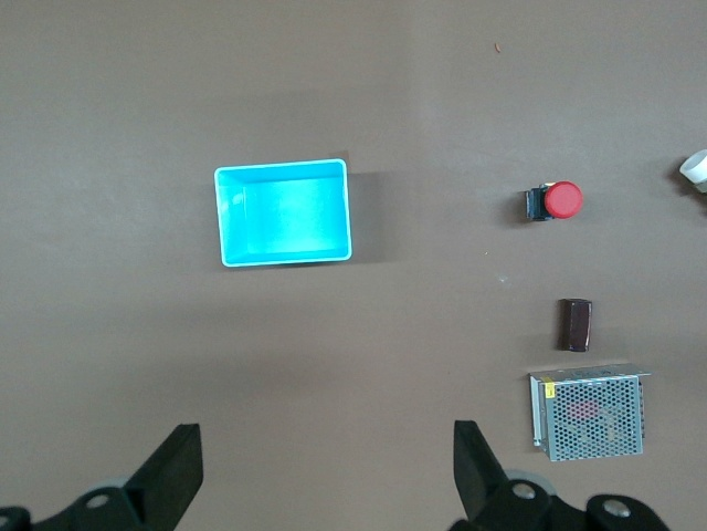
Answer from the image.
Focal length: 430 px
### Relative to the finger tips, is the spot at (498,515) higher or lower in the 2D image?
Lower.

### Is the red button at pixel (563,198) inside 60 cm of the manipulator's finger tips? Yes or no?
Yes.

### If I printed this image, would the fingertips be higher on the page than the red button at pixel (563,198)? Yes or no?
No.

